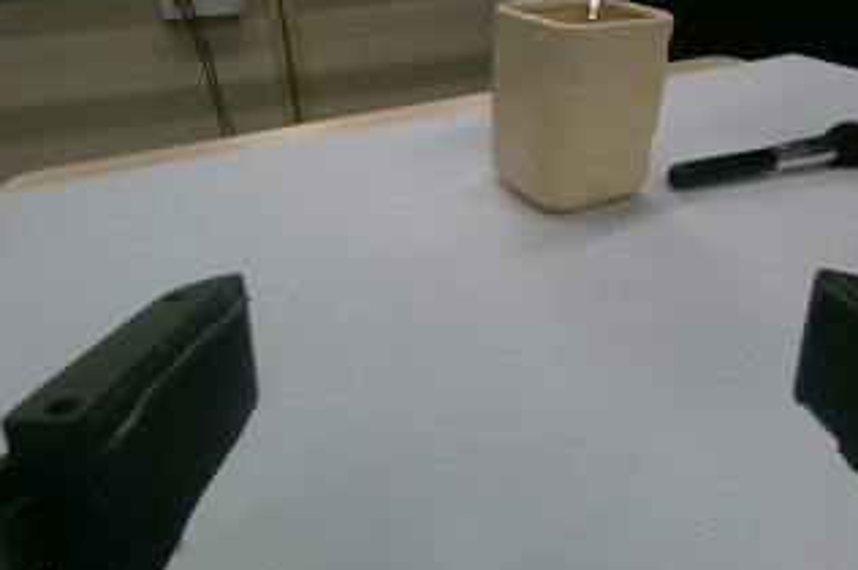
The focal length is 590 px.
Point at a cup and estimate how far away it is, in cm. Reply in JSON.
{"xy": [585, 101], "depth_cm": 31.1}
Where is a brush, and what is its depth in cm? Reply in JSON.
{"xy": [772, 153], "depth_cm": 39.4}
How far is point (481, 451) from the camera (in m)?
0.207
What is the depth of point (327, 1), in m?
1.441
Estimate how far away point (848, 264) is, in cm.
30.8
